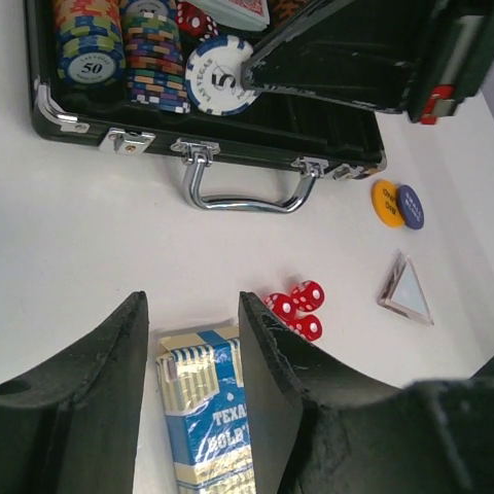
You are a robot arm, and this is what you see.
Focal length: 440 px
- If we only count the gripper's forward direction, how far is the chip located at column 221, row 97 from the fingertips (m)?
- 0.126 meters
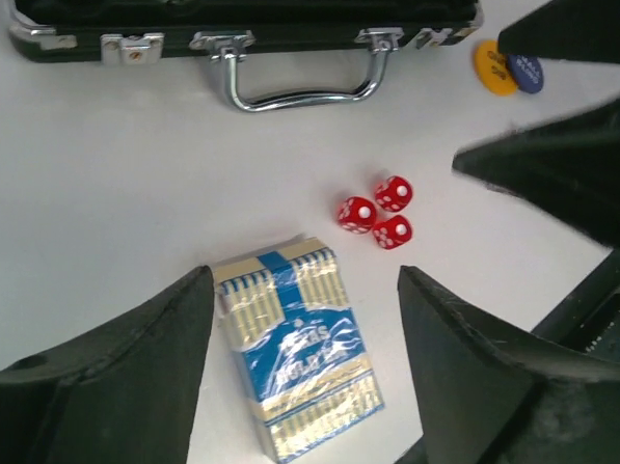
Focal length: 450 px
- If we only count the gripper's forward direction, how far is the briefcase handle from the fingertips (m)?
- 0.138 meters
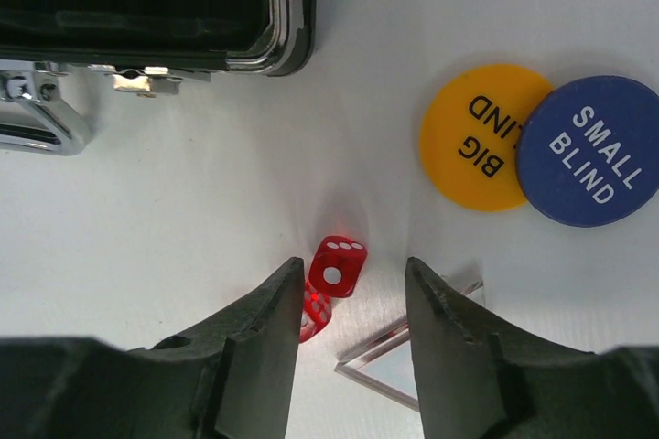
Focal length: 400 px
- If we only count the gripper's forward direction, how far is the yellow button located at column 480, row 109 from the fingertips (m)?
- 0.028 meters
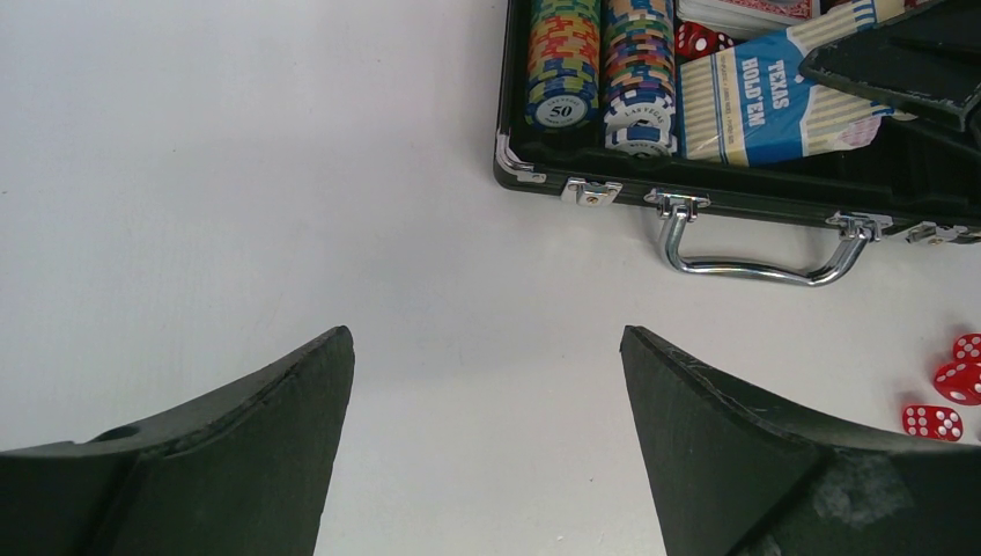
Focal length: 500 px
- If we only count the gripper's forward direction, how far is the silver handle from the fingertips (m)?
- 0.111 meters
